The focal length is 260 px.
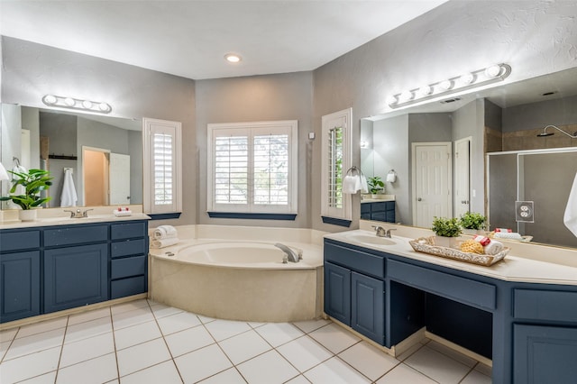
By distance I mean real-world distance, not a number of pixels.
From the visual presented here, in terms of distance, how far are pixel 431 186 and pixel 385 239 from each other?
605 millimetres

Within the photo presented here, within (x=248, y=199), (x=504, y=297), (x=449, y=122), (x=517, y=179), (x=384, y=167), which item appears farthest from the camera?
(x=248, y=199)

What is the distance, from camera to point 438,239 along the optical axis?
1.87 metres

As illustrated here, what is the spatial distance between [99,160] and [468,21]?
379 cm

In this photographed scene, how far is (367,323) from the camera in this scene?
2.05 metres

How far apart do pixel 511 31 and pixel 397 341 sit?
7.63ft

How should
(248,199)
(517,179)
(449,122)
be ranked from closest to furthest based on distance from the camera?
(517,179)
(449,122)
(248,199)

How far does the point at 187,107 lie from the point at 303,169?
1.82m

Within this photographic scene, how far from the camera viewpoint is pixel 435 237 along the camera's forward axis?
192 cm

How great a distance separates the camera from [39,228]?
2.35 metres

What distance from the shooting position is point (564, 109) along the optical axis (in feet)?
5.18

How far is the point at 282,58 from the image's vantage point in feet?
9.70

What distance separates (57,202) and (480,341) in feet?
13.5

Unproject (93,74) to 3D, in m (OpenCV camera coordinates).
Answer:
(-2.24, -1.35, 2.94)

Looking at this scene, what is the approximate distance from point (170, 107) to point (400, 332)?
3.58 meters

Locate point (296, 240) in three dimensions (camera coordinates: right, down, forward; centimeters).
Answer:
(10, 62, 332)

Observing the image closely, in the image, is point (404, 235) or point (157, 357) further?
point (404, 235)

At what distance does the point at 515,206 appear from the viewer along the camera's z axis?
1.77 m

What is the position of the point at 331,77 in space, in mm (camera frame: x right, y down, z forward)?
(507, -1360, 3039)

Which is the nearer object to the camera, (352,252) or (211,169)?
(352,252)

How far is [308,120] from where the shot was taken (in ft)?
10.7

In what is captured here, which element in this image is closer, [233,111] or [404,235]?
[404,235]

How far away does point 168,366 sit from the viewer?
1813 millimetres
